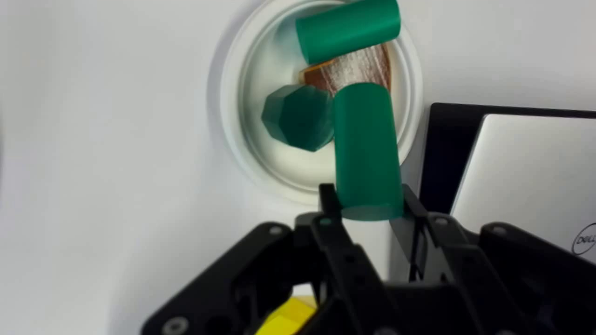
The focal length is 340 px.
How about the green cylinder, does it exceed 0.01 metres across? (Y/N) Y
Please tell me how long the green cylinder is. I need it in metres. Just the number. 0.066
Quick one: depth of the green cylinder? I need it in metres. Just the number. 0.152
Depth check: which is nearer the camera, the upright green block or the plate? upright green block
